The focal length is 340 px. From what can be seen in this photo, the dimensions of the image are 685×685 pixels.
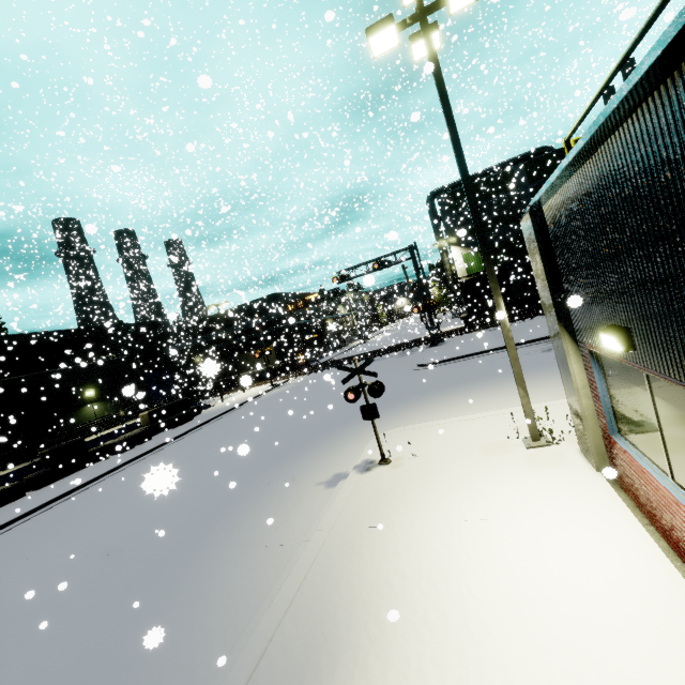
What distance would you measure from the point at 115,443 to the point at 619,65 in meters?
27.1

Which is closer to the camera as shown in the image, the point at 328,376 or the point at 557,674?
the point at 557,674

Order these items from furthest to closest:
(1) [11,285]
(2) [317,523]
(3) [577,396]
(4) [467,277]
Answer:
(4) [467,277], (1) [11,285], (2) [317,523], (3) [577,396]

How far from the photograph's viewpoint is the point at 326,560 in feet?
19.6

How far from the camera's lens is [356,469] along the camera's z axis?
923 centimetres

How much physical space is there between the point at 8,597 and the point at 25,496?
495 inches

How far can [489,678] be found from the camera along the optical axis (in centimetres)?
346

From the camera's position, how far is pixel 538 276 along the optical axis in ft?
21.5

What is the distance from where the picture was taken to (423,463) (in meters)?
8.51

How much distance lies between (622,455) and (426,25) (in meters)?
9.23

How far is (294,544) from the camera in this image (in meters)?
7.17

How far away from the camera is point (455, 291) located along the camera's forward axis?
4025cm

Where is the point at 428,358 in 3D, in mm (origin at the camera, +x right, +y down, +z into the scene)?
(6132, 1104, 24375)

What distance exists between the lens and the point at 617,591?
3.96 metres

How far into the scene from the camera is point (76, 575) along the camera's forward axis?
857 centimetres

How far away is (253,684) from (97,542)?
885 centimetres

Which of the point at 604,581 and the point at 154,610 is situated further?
the point at 154,610

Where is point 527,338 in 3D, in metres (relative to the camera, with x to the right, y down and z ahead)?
(11.24, -0.23, 20.86)

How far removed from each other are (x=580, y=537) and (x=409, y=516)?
274cm

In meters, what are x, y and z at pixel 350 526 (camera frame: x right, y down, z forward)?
(0.16, 3.64, 6.79)

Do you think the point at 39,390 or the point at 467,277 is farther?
the point at 467,277

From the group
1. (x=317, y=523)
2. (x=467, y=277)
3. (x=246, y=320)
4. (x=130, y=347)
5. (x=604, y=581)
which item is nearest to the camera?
(x=604, y=581)

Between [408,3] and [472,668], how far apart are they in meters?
10.9
